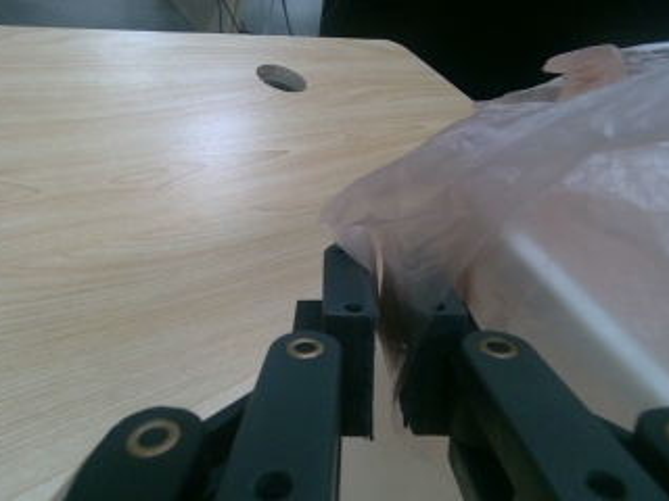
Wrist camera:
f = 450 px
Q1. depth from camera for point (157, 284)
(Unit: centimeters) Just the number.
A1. 23.0

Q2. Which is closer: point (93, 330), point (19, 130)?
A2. point (93, 330)

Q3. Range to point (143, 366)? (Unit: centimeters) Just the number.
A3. 19.9

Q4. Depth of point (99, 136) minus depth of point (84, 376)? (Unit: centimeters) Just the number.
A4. 10.2

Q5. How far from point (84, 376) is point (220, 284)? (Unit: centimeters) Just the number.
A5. 7.9

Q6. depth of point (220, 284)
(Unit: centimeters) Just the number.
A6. 24.4

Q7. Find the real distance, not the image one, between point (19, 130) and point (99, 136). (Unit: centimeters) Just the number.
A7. 4.4

